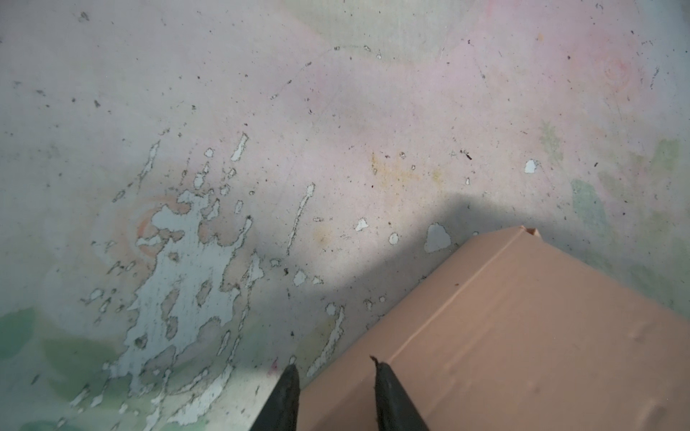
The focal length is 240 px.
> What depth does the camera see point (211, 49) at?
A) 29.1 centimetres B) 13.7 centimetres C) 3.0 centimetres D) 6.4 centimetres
B
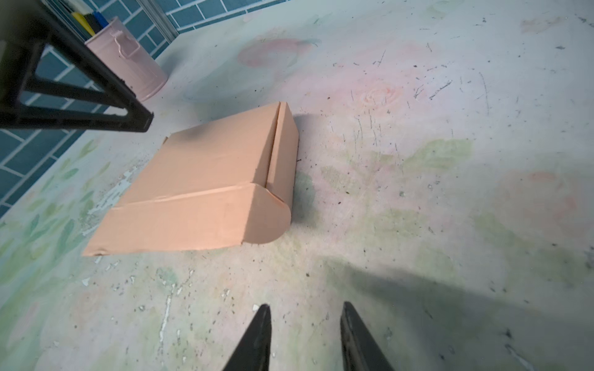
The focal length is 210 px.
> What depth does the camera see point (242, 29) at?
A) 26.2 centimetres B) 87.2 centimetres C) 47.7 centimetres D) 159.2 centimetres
C
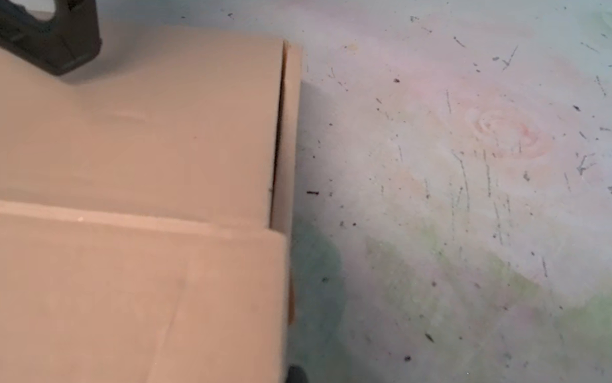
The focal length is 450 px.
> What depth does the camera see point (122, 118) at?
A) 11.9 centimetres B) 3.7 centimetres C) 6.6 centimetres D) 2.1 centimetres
A
